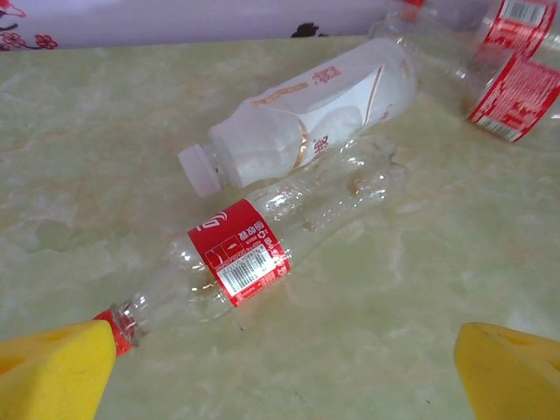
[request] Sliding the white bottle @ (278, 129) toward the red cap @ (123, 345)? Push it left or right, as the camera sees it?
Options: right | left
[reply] left
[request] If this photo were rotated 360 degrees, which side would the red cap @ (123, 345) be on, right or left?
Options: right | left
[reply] left
